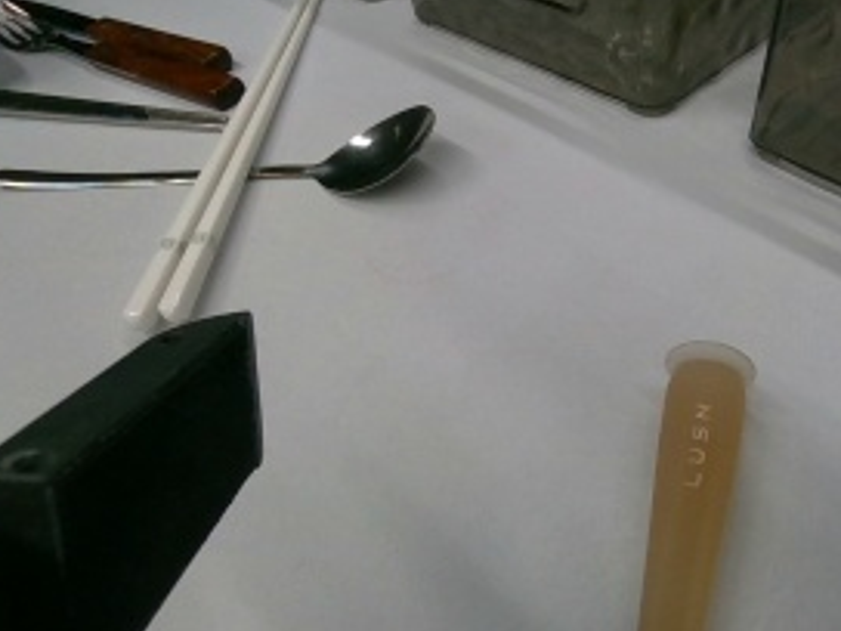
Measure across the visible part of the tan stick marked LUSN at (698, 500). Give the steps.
True size: about 1.5 cm
Edges: (654, 495), (731, 504)
Size in pixels = sqrt((731 - 654)^2 + (504 - 495)^2) = 78 px
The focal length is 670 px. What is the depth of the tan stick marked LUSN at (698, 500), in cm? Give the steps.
Distance = focal length * true size / size in pixels = 670 * 1.5 / 78 = 12.9 cm
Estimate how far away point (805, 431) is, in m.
0.156
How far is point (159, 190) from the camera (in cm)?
25.3
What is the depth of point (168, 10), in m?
0.371
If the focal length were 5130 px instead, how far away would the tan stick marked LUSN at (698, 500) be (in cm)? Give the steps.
Distance = focal length * true size / size in pixels = 5130 * 1.5 / 78 = 98.7 cm
